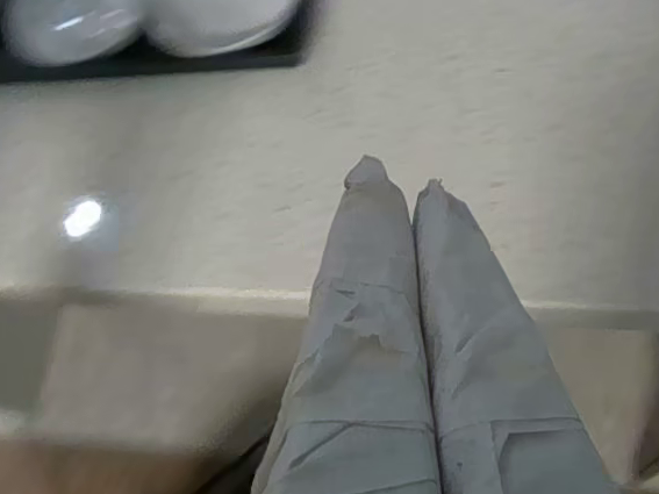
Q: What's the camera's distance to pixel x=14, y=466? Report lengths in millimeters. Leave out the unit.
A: 1310
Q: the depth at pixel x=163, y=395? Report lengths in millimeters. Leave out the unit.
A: 1289
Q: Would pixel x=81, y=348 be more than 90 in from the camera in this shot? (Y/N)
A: N
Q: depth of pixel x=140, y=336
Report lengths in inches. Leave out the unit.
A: 53.0
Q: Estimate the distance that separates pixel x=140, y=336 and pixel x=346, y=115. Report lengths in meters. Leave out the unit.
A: 1.007
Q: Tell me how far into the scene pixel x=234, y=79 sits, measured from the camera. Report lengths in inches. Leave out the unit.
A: 18.1
